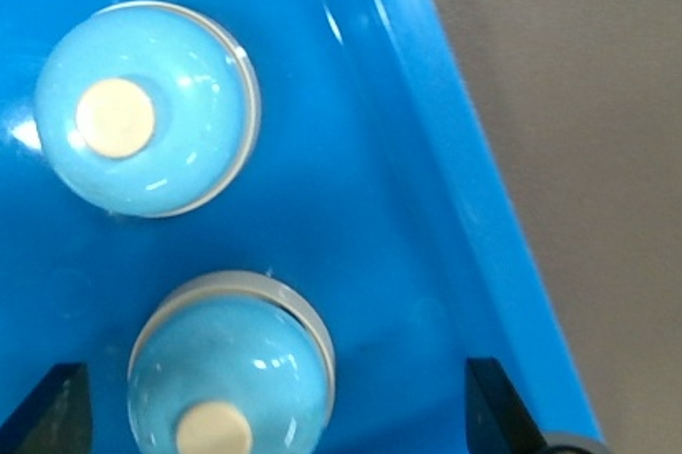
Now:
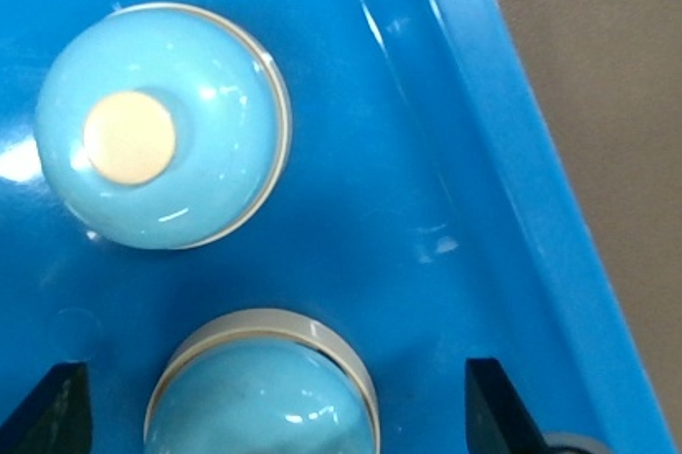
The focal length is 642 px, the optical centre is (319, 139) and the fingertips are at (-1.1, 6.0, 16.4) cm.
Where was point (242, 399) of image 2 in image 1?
[214, 346]
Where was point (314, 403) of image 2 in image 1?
[276, 351]
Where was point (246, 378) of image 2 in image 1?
[218, 329]
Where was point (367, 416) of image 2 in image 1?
[323, 365]
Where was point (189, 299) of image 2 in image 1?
[170, 261]
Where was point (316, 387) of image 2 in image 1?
[278, 337]
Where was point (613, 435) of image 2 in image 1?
[539, 402]
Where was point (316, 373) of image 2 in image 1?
[278, 326]
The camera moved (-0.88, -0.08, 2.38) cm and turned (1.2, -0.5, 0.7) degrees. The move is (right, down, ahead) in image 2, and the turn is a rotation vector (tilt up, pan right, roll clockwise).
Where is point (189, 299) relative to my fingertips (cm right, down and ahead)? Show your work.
Match in image 1: (170, 261)
Lens distortion: small
With the camera's turn undone = (170, 261) rotated by (-1.2, 0.5, -0.7) degrees = (177, 277)
Shift in y = 277 − 299 = -22 px
Pixels from centre = 277 − 139 = 138 px
Depth = (focal length × move down − pixels from centre × move ahead) ÷ shift = (642 × (-0.08) − 138 × 2.38) ÷ (-22) = (-51.36 − 328.44) ÷ (-22) = -379.8 ÷ (-22) = 17.3 cm
Right of the camera = (x − centre x) × depth ÷ focal length = (189 − 319) × 17.3 ÷ 642 = -3.5 cm
Down from the camera = (y − centre y) × depth ÷ focal length = (299 − 139) × 17.3 ÷ 642 = 4.3 cm
From the fingertips = (right, down, depth) − fingertips = (-3.5, 4.3, 17.3) − (-1.1, 6.0, 16.4) = (-2.4, -1.7, 0.9) cm
Is that point where the fingertips would close? maybe
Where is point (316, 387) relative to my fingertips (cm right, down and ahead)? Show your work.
Match in image 1: (278, 337)
Lens distortion: small
With the camera's turn undone = (278, 337) rotated by (-1.2, 0.5, -0.7) degrees = (286, 352)
Shift in y = 352 − 387 = -35 px
Pixels from centre = 352 − 139 = 213 px
Depth = (focal length × move down − pixels from centre × move ahead) ÷ shift = (642 × (-0.08) − 213 × 2.38) ÷ (-35) = (-51.36 − 506.94) ÷ (-35) = -558.3 ÷ (-35) = 16.0 cm
Right of the camera = (x − centre x) × depth ÷ focal length = (316 − 319) × 16.0 ÷ 642 = -0.1 cm
Down from the camera = (y − centre y) × depth ÷ focal length = (387 − 139) × 16.0 ÷ 642 = 6.2 cm
From the fingertips = (right, down, depth) − fingertips = (-0.1, 6.2, 16.0) − (-1.1, 6.0, 16.4) = (1.0, 0.2, -0.4) cm
Is that point where the fingertips would close? yes
